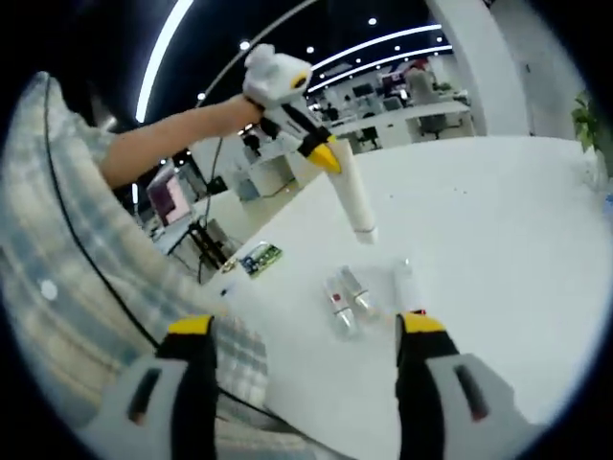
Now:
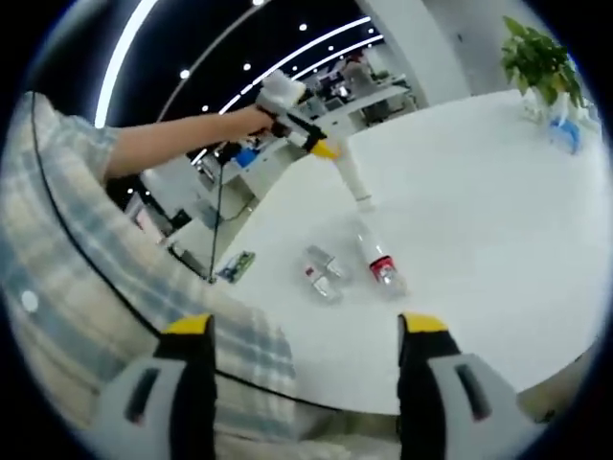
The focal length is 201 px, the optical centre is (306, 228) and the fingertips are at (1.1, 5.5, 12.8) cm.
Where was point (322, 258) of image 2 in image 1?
[353, 286]
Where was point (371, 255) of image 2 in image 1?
[406, 304]
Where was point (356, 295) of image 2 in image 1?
[378, 336]
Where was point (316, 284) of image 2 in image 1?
[341, 314]
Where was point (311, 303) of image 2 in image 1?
[330, 331]
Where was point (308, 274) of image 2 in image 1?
[335, 300]
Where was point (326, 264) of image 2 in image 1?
[355, 295]
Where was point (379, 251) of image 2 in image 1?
[416, 302]
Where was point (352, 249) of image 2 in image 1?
[386, 284]
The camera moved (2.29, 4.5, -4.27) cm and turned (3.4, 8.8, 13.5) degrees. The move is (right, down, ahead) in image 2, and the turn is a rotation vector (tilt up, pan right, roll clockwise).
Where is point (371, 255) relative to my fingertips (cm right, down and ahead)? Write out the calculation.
In image 1: (406, 304)
Lens distortion: too large to triangulate
Depth: about 28.8 cm
Right of the camera: about 9.6 cm
Down from the camera: about 4.0 cm
Offset = (right, down, depth) - fingertips = (9.6, 4.0, 28.8) - (1.1, 5.5, 12.8) = (8.5, -1.5, 16.0) cm
Between the fingers? no
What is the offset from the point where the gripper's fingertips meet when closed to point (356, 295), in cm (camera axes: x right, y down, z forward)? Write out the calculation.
In image 1: (378, 336)
Lens distortion: too large to triangulate
Depth: about 29.1 cm
Right of the camera: about 7.7 cm
Down from the camera: about 10.4 cm
Offset = (right, down, depth) - fingertips = (7.7, 10.4, 29.1) - (1.1, 5.5, 12.8) = (6.6, 4.9, 16.3) cm
Between the fingers? no
